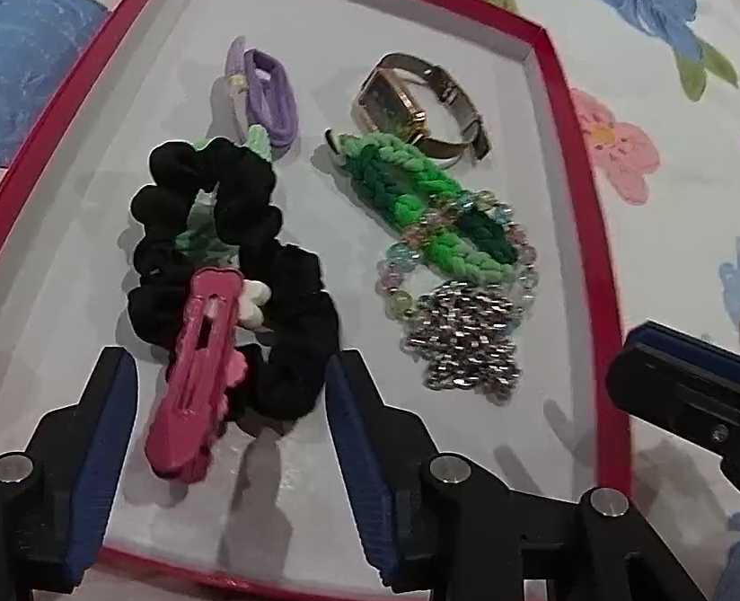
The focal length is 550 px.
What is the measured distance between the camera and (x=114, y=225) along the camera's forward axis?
16.6cm

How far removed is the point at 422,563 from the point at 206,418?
7.4 cm

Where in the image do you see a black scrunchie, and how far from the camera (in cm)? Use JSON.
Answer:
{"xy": [248, 262], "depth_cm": 15.2}

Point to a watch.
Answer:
(423, 114)

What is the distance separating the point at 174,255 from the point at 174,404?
1.75 inches

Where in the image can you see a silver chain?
(468,343)

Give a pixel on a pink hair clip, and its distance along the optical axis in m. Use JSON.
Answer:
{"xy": [198, 379], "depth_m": 0.134}

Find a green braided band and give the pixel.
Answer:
(427, 204)

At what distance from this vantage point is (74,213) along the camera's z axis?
0.16m

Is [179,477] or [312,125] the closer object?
[179,477]

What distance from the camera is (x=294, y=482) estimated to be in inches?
6.10

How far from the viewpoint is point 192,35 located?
21.7 centimetres

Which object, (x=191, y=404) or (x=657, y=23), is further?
(x=657, y=23)

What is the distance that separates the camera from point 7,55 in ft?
0.54

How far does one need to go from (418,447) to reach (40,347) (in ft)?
0.37

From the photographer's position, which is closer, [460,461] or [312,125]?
[460,461]

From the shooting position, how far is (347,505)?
0.16m

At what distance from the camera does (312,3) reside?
0.26 meters

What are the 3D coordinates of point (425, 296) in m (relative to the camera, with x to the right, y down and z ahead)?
(0.020, -0.001, 0.198)

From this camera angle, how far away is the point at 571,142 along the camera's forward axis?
0.25 meters

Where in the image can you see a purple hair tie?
(261, 87)

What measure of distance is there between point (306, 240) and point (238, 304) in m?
0.06

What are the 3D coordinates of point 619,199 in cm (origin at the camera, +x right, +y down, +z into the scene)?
(13.9, -4.9, 27.9)
